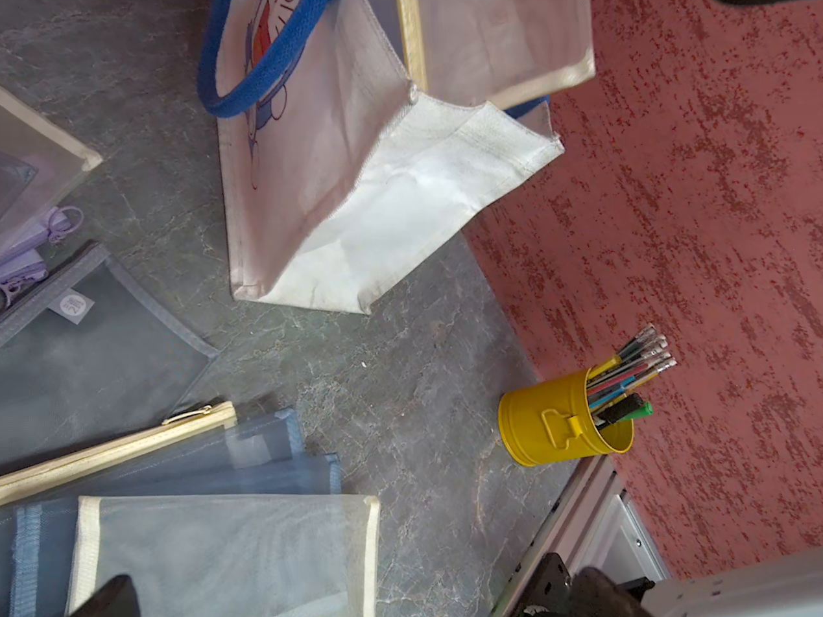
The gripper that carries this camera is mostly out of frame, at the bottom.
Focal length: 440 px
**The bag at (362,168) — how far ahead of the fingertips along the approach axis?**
21cm

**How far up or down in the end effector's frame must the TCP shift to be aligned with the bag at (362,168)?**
6cm up

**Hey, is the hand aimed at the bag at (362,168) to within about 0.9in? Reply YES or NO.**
NO

